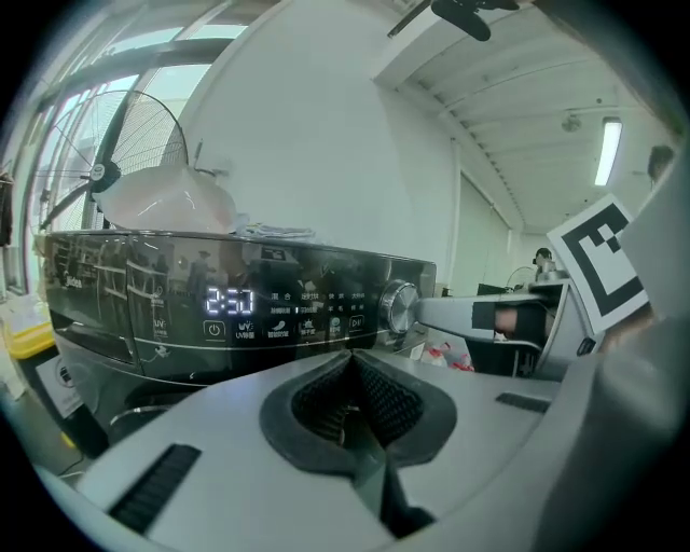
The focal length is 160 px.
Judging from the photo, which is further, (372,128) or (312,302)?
(372,128)

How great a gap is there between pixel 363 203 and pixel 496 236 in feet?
11.604

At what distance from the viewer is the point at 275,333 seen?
0.410 ft

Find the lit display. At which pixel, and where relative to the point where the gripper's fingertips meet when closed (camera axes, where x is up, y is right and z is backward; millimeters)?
(228,300), offset (33, -98, 4)

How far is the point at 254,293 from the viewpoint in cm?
11.5

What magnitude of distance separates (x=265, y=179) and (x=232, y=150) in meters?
0.234

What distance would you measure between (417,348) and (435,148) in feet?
5.899

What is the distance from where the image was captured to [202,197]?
6.16 inches

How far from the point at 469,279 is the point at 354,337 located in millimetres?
2775

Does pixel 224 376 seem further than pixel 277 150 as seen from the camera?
No

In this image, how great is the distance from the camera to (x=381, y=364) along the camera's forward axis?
0.085 metres

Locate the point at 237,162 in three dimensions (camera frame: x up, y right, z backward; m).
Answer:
(0.540, -0.531, -0.610)

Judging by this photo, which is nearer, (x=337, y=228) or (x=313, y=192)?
(x=313, y=192)

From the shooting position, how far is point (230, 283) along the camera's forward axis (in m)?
0.106

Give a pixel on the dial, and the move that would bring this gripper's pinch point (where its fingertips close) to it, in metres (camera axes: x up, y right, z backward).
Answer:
(401, 308), offset (0.012, 0.055, -0.073)

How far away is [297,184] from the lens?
0.770 metres

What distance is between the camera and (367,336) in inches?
6.88

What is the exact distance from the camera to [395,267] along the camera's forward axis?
0.617 feet

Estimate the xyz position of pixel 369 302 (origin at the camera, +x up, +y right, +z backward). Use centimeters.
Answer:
(-3.1, 2.3, -17.1)
